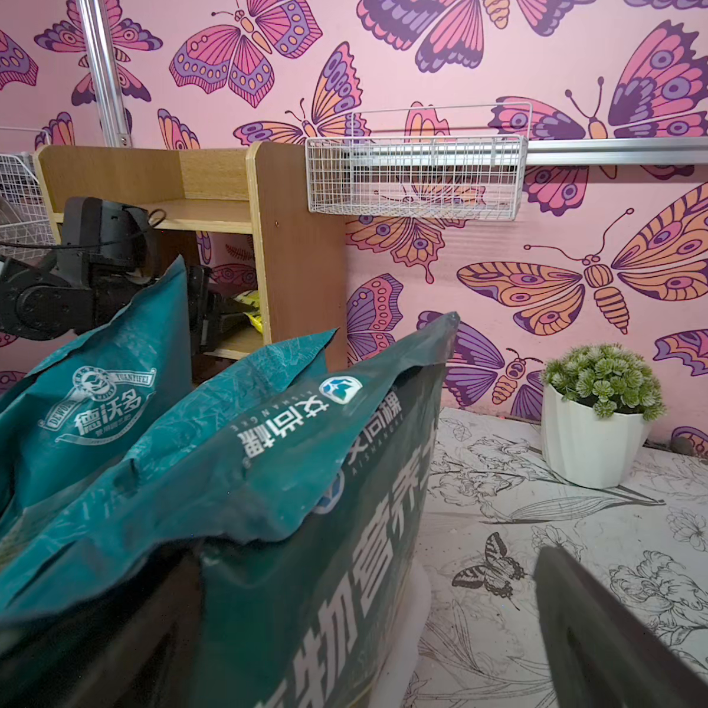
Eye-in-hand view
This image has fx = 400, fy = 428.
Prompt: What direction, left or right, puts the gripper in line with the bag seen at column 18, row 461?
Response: Left

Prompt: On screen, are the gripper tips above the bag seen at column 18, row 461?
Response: No

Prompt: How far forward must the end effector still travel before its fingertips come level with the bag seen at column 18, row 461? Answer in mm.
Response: Approximately 110 mm

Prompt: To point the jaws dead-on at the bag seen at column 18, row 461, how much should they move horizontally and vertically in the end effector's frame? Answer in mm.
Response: Left: 199 mm, then down: 66 mm

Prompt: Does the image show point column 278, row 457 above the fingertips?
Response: Yes

